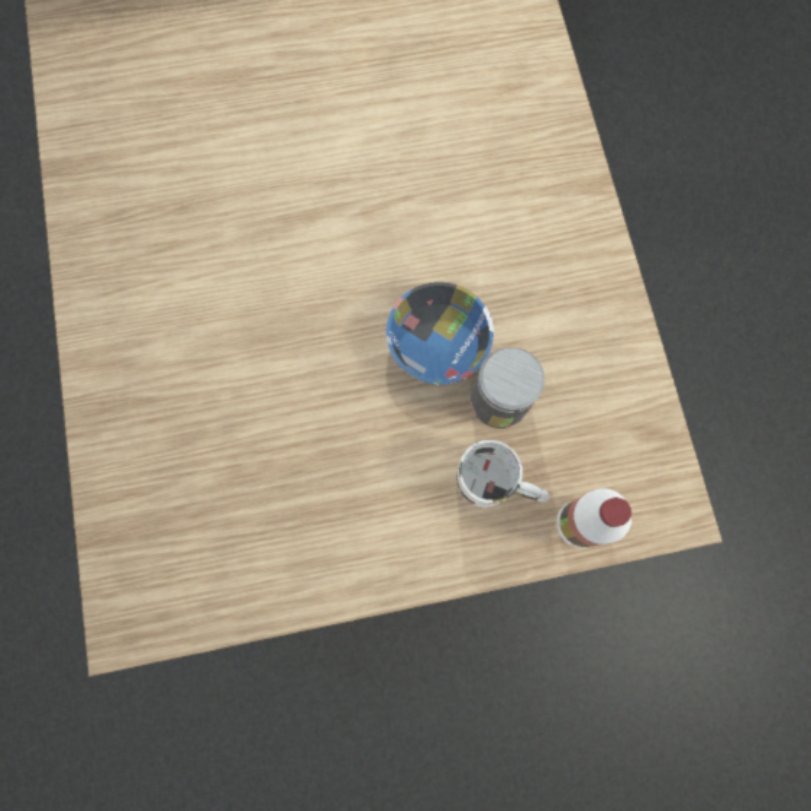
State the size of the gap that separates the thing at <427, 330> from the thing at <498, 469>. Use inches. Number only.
3.3
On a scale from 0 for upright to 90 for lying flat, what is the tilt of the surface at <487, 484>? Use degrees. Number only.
90
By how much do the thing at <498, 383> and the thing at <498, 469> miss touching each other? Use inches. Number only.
1.2
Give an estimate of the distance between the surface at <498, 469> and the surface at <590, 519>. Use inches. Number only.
6.3
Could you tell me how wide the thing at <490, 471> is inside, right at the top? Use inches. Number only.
2.7
